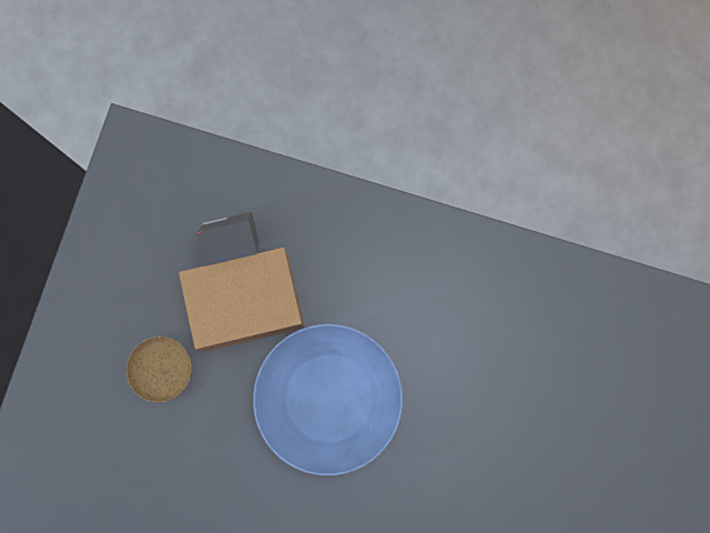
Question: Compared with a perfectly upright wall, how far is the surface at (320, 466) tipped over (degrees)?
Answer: 26

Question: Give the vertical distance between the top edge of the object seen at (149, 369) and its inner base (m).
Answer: 0.011

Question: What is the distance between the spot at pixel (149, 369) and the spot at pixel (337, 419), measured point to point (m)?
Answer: 0.244

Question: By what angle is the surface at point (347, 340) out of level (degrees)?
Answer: 56

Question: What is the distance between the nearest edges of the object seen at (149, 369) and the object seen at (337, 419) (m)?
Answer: 0.094

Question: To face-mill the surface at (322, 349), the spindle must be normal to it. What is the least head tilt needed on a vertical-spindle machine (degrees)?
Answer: 47

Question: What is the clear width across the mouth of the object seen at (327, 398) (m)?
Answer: 0.172

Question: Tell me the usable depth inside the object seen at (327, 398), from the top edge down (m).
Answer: 0.050

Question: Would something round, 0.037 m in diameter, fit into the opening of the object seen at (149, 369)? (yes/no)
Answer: yes

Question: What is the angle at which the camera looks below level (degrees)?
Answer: 82

